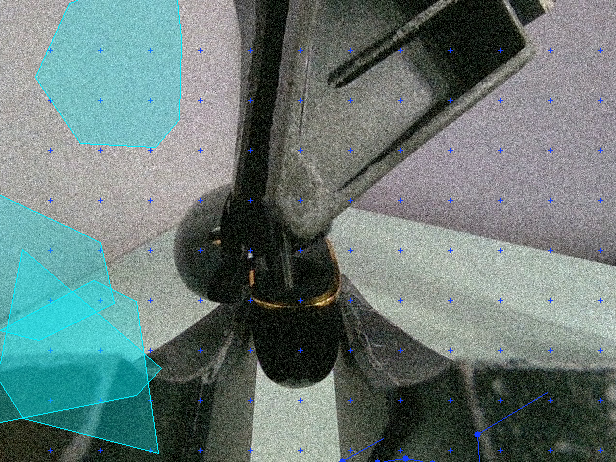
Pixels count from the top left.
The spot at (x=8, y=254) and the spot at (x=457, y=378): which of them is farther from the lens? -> The spot at (x=8, y=254) is further.
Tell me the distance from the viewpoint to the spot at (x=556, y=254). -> The spot at (x=556, y=254) sits about 0.676 metres away.
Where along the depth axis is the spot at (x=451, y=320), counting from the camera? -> Its depth is about 0.530 metres.
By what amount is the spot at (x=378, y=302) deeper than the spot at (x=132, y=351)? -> Something like 0.083 metres.
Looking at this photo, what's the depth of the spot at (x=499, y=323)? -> Around 0.526 metres.
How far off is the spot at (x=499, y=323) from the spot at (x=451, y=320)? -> About 0.059 metres, straight-line.
